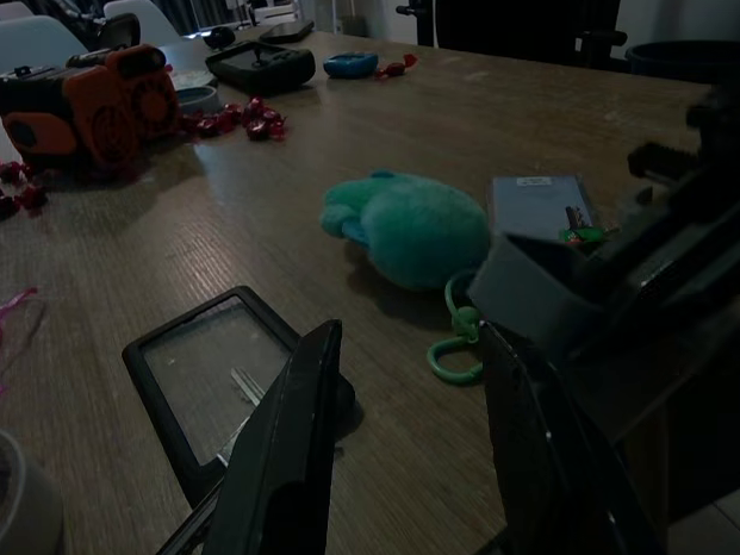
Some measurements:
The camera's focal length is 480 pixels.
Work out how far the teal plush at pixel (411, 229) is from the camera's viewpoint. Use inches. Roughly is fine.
The distance from the camera to the teal plush at pixel (411, 229) is 9 in.
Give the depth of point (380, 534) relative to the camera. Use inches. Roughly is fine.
Seen from the camera, point (380, 534) lies at a depth of 6 in.
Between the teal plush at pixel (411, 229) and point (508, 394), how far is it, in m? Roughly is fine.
From point (508, 394) to the teal plush at pixel (411, 229) it is 0.14 m.
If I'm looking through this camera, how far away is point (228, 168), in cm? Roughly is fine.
Seen from the camera, point (228, 168) lies at a depth of 42 cm.
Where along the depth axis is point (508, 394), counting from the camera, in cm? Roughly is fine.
Relative to the camera, point (508, 394) sits at a depth of 9 cm.
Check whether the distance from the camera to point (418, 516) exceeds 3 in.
Yes.
